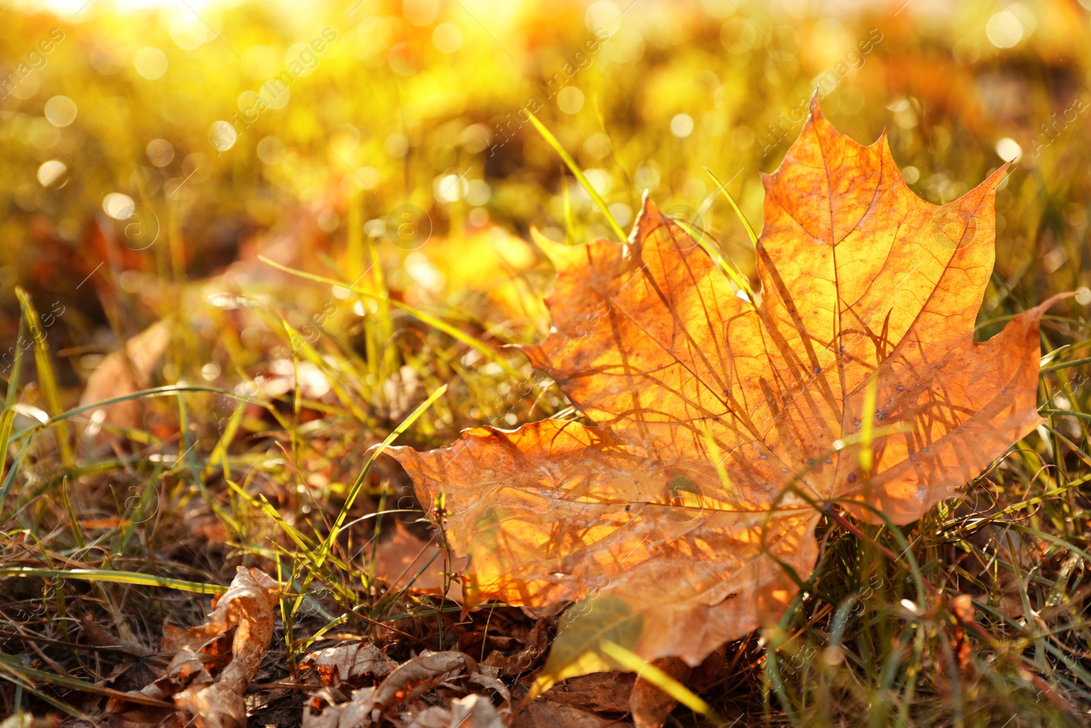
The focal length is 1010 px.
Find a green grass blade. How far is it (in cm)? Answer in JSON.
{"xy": [408, 310], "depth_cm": 22.5}
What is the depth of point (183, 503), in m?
0.237
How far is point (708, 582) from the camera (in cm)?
16.5
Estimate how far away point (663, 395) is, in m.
0.182
